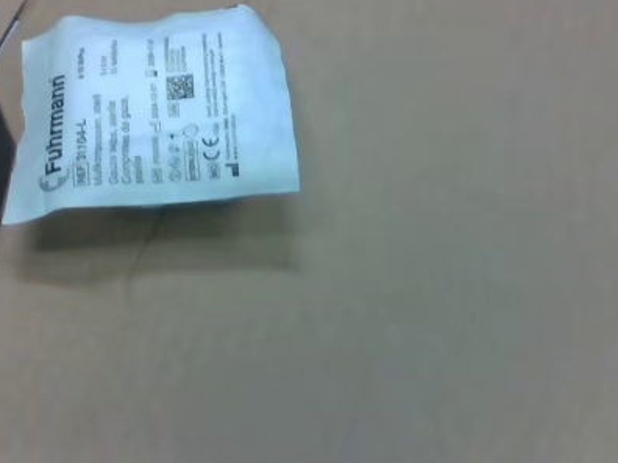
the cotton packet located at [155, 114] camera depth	28.5 centimetres
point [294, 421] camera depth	27.7 centimetres
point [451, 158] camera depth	32.2 centimetres
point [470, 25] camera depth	34.7 centimetres
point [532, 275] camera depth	30.5 centimetres
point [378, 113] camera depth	32.7 centimetres
